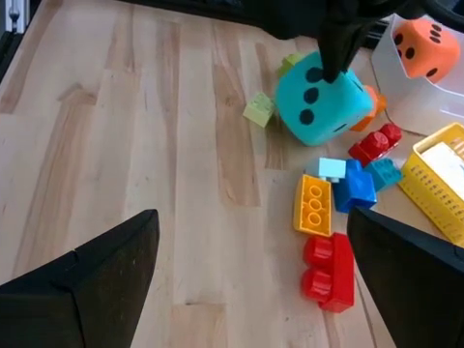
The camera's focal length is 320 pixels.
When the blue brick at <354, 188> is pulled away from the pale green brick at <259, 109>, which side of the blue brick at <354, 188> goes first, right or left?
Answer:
right
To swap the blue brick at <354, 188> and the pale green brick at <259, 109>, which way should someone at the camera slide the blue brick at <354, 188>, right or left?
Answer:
left
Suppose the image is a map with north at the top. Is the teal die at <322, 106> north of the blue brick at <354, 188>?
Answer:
yes
